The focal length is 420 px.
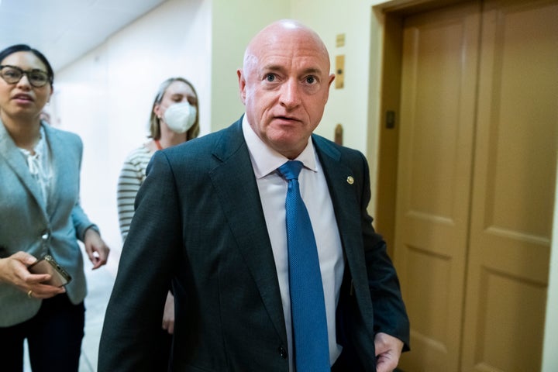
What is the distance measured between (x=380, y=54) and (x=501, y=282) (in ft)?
4.17

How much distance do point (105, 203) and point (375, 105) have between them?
12.6ft

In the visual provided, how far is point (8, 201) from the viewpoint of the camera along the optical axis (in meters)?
1.37

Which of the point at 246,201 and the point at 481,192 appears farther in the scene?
the point at 481,192

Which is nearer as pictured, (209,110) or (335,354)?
(335,354)

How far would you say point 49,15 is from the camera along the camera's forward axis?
12.4 ft

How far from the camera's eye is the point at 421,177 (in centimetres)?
225

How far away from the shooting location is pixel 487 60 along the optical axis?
1.93 m

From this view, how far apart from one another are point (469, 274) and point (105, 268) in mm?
3662

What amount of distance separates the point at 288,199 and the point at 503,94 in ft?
4.66

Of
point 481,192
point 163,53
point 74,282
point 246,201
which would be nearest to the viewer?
point 246,201

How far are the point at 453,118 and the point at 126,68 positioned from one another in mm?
3328

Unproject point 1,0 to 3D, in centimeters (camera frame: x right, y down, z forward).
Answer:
(-224, -150, 339)

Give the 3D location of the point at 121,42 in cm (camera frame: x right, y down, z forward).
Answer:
(-162, -148, 431)

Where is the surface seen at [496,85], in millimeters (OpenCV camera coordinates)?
(993, -458, 1915)

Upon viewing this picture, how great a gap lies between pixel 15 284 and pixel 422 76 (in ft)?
6.60

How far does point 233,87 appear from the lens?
8.61 ft

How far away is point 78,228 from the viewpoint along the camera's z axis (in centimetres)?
170

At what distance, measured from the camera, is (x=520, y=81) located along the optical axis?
183 cm

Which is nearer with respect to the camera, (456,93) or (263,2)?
(456,93)

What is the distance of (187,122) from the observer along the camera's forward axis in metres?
1.92

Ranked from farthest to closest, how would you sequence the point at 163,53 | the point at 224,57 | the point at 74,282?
the point at 163,53 > the point at 224,57 > the point at 74,282

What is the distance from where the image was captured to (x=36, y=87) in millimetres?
1480
